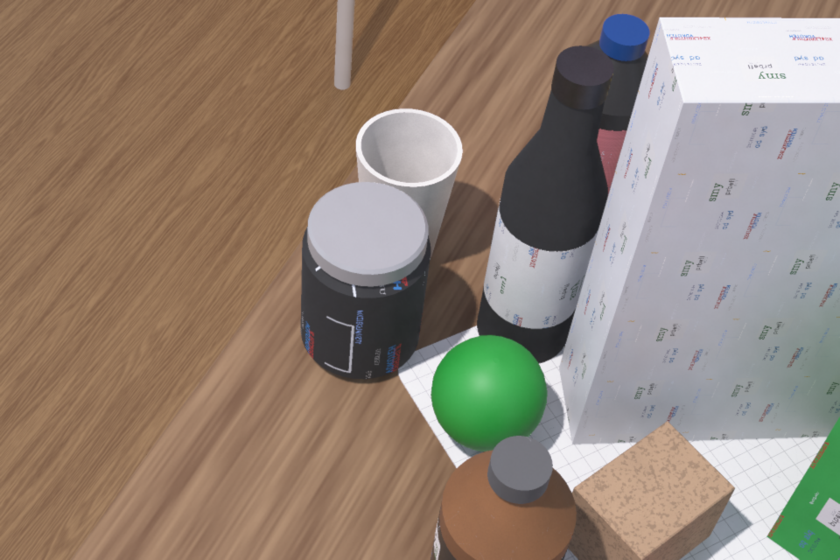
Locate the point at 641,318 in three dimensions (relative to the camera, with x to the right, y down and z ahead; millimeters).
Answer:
(119, 20, 725)

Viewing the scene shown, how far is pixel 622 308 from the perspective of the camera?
716 mm

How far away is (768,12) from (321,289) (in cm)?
51.5

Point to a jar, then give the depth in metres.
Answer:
[364, 279], 0.762 metres

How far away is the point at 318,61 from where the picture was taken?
7.750 feet

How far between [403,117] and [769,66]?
0.295 meters

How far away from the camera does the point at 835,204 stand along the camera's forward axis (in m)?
0.661

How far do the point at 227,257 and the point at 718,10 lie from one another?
1139 millimetres

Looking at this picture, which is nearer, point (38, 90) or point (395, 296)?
point (395, 296)

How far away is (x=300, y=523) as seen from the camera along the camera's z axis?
780 mm

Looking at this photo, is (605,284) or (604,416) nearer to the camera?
(605,284)

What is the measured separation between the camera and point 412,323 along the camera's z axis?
81.5 centimetres

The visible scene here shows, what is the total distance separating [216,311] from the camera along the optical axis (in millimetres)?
2014

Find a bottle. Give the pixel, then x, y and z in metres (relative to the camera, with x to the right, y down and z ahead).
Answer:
[549,213], at (0.072, -0.037, 0.747)

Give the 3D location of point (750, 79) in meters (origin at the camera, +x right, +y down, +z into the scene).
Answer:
(0.149, -0.091, 0.608)

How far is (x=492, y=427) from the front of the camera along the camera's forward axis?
77.2 centimetres

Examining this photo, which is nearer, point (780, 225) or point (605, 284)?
point (780, 225)

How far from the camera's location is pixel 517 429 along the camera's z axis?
2.551 feet

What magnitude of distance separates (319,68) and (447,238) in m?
1.483
